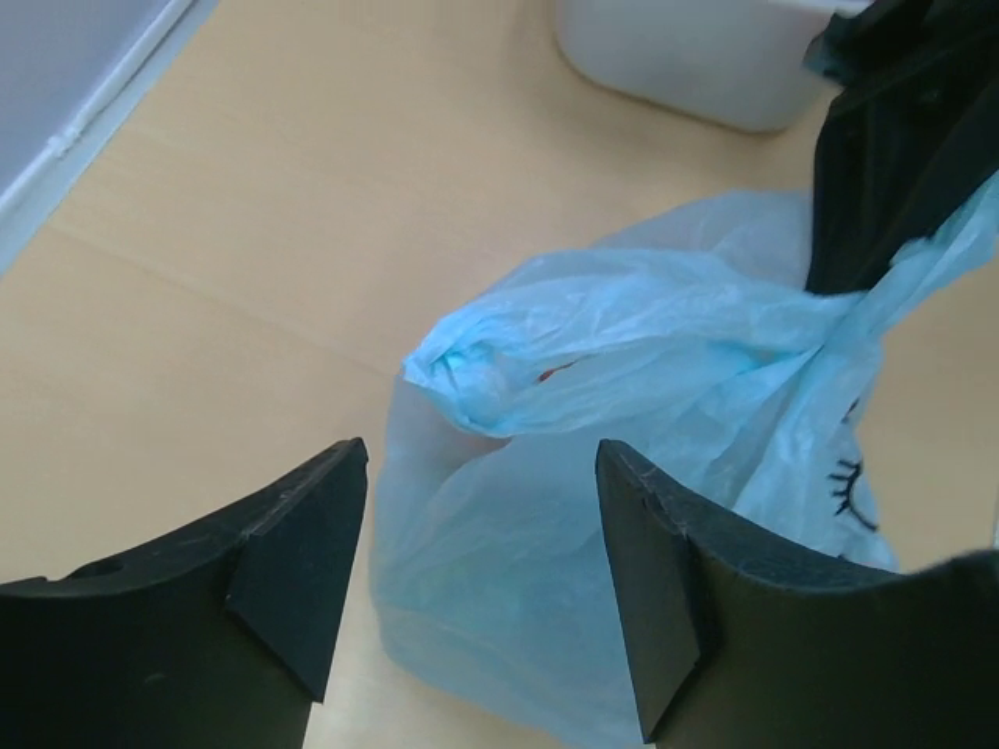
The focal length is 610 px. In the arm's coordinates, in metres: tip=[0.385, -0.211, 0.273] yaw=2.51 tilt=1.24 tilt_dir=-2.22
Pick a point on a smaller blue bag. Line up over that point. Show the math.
Smaller blue bag: pixel (675, 339)
Where the gripper would land: (476, 514)
Offset right in the picture: about 0.062 m
Offset up in the picture: about 0.044 m
Picture right, in the arm's axes = (cos(yaw), sin(yaw)) = (cos(2.51), sin(2.51)) = (-0.807, 0.590)
Picture up, in the arm's axes = (-sin(yaw), cos(yaw)) = (-0.590, -0.807)
Move = offset right * picture right + offset up * picture up = 0.062 * (-0.807, 0.590) + 0.044 * (-0.590, -0.807) = (-0.076, 0.001) m
Target = tip + move = (0.385, -0.211) + (-0.076, 0.001) = (0.309, -0.210) m
Length of the move = sqrt((-0.076)^2 + 0.001^2) = 0.076 m
Lined up to begin with (within 0.02 m)? 0.076 >= 0.02, so no
